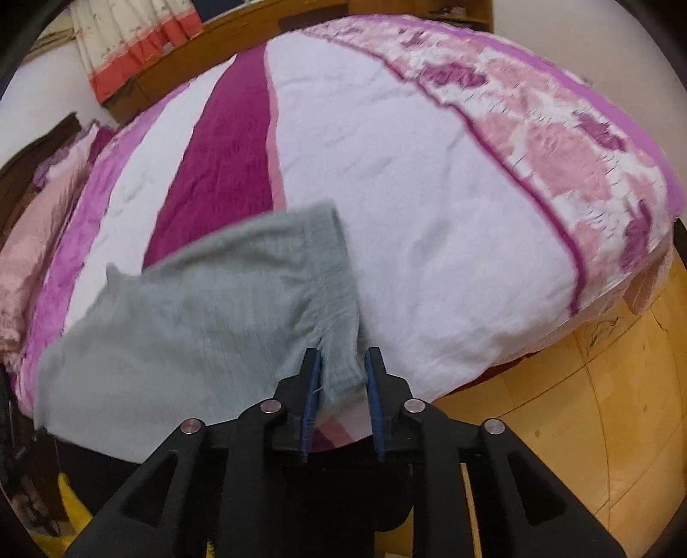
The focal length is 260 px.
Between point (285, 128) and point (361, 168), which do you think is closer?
point (361, 168)

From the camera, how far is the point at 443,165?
0.193m

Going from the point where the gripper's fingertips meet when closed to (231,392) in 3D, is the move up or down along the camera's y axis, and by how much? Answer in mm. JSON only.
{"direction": "down", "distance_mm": 31}

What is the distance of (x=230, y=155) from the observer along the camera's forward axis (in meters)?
0.290

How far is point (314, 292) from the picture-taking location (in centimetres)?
15.0

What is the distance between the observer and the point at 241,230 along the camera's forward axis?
17.2 centimetres

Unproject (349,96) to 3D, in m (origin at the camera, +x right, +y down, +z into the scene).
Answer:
(0.008, -0.254, 0.282)

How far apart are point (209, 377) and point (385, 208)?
0.566ft

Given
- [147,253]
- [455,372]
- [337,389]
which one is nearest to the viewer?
[337,389]

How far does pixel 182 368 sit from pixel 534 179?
1.057 feet

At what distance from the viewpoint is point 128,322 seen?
0.629 feet

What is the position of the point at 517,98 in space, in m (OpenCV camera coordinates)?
(0.223, -0.242, 0.214)

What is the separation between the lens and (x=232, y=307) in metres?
0.163

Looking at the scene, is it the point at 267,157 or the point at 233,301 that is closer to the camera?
the point at 233,301

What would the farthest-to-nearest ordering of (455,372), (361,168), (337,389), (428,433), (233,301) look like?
(361,168) > (233,301) > (455,372) > (337,389) > (428,433)

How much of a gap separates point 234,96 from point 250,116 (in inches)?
7.56

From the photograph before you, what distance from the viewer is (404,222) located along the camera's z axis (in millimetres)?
177

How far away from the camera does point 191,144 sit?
1.189 ft

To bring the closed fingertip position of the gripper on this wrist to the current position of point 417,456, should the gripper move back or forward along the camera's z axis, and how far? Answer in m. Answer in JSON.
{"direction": "back", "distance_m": 0.067}

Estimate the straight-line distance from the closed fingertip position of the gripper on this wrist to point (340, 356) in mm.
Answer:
9

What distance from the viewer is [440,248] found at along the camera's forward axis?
0.164 metres

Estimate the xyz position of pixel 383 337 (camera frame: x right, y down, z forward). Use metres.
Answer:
(0.024, 0.028, 0.150)

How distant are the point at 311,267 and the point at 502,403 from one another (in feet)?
1.910

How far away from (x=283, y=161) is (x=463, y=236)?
7.64 inches

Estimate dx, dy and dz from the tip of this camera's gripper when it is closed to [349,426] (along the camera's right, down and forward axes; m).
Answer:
(0.003, 0.048, 0.016)

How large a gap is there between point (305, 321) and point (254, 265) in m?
0.057

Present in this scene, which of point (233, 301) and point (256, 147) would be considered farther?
point (256, 147)
